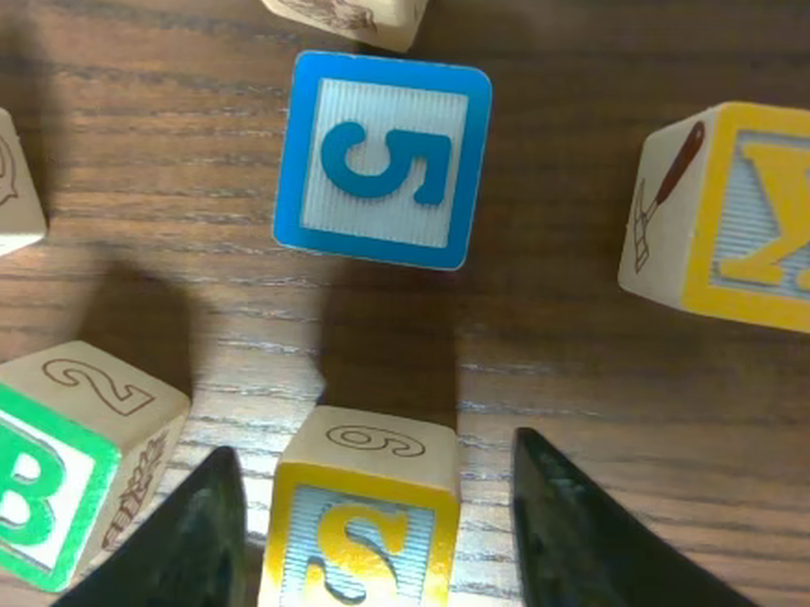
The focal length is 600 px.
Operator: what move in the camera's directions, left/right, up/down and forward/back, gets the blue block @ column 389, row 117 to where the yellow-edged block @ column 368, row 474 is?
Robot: Left by 0.003 m, down by 0.055 m, forward by 0.005 m
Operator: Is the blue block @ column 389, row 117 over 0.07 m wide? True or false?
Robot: False
